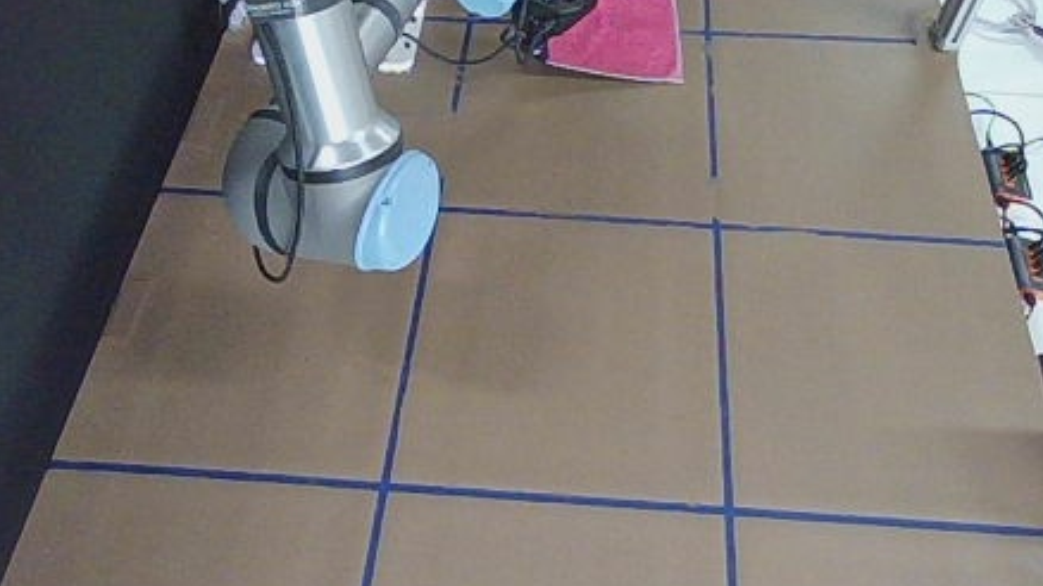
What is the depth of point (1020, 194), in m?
1.373
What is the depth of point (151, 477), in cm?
102.8
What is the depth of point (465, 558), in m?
0.976
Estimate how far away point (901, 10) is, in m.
1.498
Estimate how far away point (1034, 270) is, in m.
1.274
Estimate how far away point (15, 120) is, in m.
1.046
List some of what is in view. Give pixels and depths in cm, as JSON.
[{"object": "long grabber stick tool", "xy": [1029, 17], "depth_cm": 162.6}]
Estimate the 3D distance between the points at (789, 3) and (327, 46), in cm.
100.3
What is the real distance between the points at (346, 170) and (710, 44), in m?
0.842
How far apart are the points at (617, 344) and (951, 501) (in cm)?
42.6
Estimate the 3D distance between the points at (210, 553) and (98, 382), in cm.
27.8
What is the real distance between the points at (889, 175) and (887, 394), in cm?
35.6
